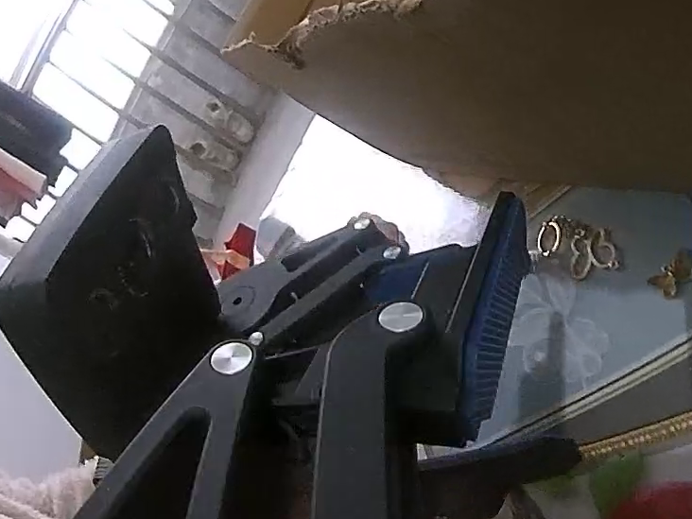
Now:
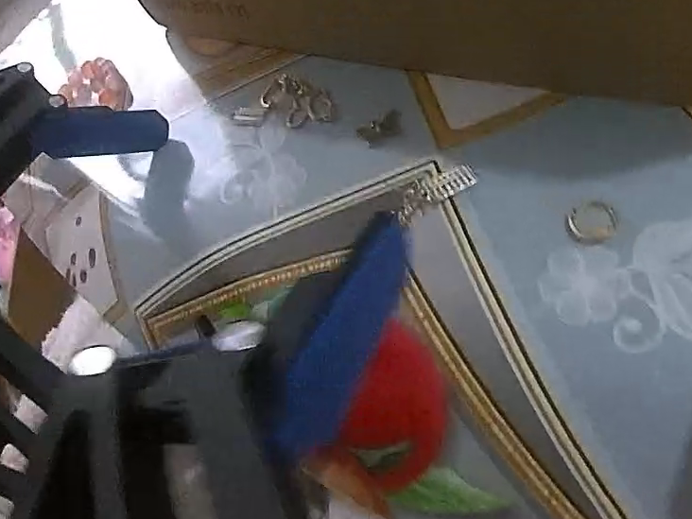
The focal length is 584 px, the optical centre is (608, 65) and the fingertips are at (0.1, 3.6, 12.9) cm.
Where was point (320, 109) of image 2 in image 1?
[604, 255]
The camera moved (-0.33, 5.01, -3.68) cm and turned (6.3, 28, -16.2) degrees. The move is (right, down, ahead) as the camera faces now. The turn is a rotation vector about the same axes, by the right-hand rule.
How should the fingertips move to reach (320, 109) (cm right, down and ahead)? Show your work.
Same point in image 1: (604, 255)
Lens distortion: noticeable, but triangulation still works here
Corrected for the turn = (604, 255) rotated by (-6.3, -28, 16.2) degrees = (208, 311)
Parallax in y = 311 − 109 = 202 px
Pixels from centre = 311 − 65 = 246 px
Depth = (focal length × move down − pixels from centre × move ahead) / parallax = (584 × 5.01 − 246 × (-3.68)) / 202 = (2925.84 − (-905.28)) / 202 = 3831.12 / 202 = 19.0 cm
Right of the camera ≈ -10.2 cm
Down from the camera ≈ 1.6 cm
Offset = (right, down, depth) − fingertips = (-10.2, 1.6, 19.0) − (0.1, 3.6, 12.9) = (-10.3, -2.0, 6.1) cm
Is that point where the fingertips would close? no
